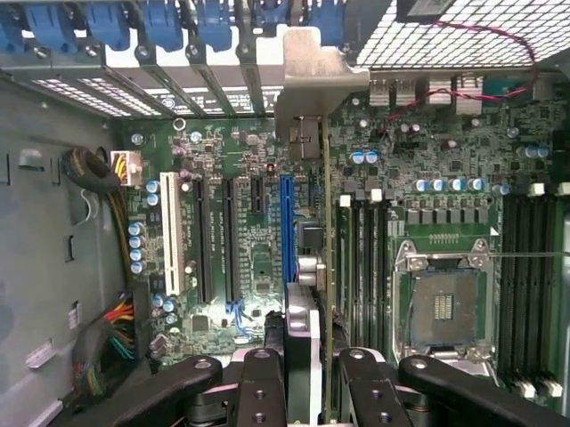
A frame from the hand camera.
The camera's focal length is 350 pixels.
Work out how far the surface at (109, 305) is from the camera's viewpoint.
approximately 23.4 centimetres
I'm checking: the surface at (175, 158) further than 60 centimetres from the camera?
nope
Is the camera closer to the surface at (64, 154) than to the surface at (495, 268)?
yep
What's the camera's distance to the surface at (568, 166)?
approximately 25.3 centimetres
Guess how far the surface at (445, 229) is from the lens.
approximately 25.7 centimetres
